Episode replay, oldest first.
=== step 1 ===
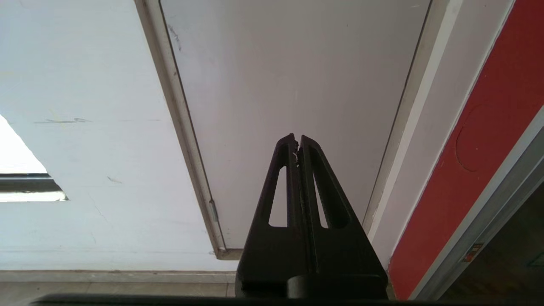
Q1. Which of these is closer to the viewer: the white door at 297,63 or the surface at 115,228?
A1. the white door at 297,63

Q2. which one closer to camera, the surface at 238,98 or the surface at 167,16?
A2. the surface at 167,16

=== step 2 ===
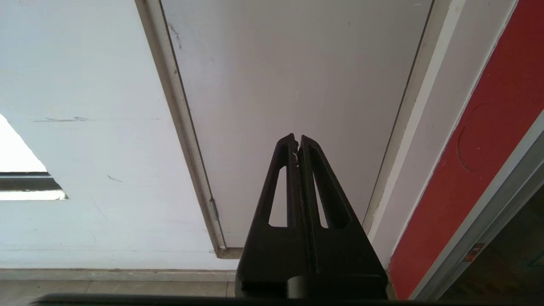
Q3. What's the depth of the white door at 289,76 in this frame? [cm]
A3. 61.0 centimeters

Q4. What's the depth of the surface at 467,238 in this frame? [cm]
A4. 62.5 centimeters

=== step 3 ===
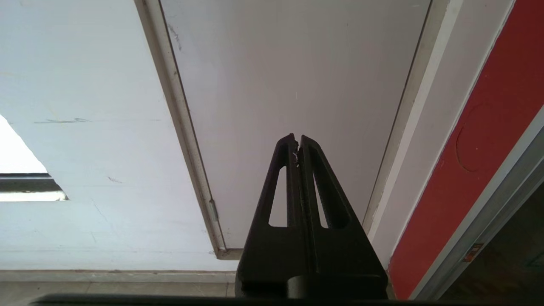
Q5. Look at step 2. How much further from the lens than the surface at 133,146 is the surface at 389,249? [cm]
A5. 28.1 centimeters

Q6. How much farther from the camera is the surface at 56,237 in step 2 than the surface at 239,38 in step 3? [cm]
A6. 47.9 centimeters

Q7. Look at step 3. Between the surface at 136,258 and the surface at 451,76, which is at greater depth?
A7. the surface at 136,258

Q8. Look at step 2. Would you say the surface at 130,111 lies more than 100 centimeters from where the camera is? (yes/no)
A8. no

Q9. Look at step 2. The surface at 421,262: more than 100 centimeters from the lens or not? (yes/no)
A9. no

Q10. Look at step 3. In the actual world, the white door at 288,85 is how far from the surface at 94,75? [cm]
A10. 42.0 centimeters

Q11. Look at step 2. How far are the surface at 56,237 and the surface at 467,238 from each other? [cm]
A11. 133.3 centimeters

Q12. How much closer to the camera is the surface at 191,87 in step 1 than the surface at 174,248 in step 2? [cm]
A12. 41.7 centimeters

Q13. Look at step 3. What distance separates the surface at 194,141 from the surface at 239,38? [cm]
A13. 30.4 centimeters

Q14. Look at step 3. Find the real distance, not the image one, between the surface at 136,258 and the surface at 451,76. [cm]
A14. 121.9 centimeters

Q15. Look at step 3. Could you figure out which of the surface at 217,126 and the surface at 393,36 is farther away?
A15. the surface at 217,126

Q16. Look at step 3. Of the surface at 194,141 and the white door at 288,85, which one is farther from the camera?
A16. the surface at 194,141

